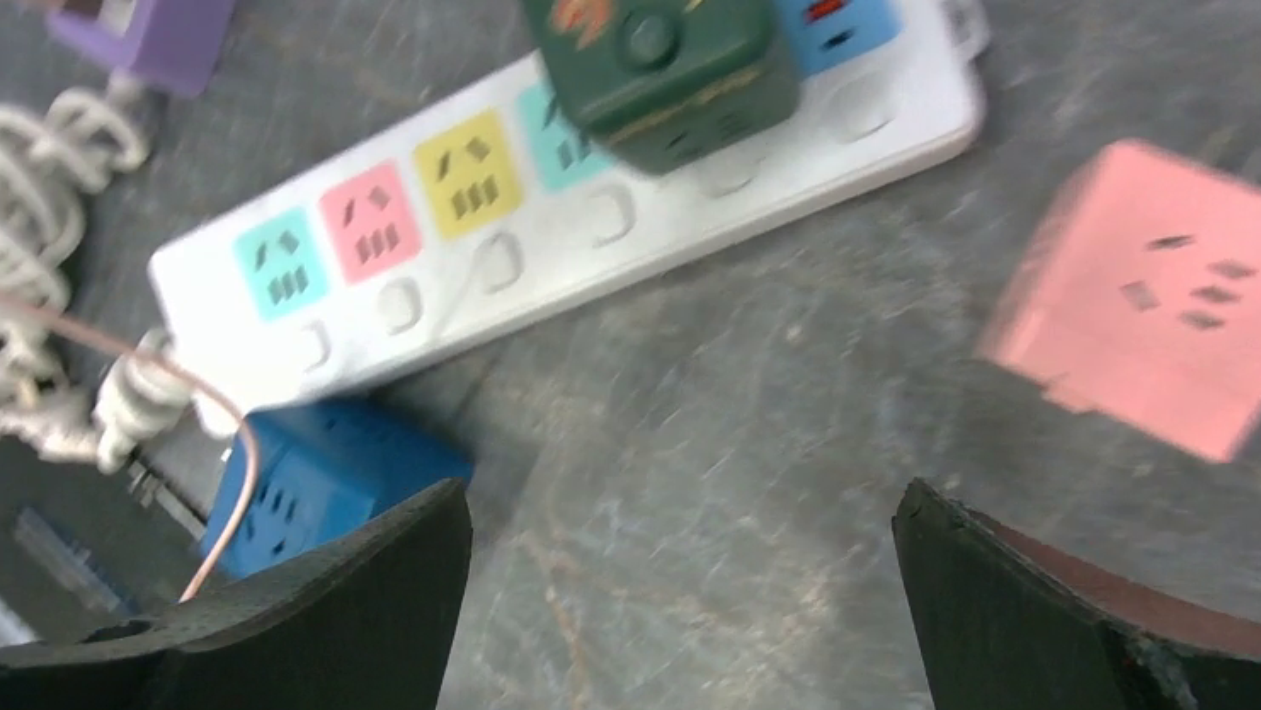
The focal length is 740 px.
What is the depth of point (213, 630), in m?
0.074
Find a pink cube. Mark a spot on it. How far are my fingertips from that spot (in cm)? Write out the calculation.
Where the fingertips would meet: at (682, 494), depth ≈ 15.0 cm
Pink cube: at (1181, 298), depth ≈ 17.1 cm
Ahead = object depth − fingertip depth = 17.1 − 15.0 = 2.1 cm
Right of the fingertips ≈ 11.7 cm
Down from the fingertips ≈ -4.3 cm
Distance = √(ahead² + right² + down²) = √(2.1² + 11.7² + (-4.3)²) = 12.6 cm
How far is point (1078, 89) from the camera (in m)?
0.224
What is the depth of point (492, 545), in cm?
29.3
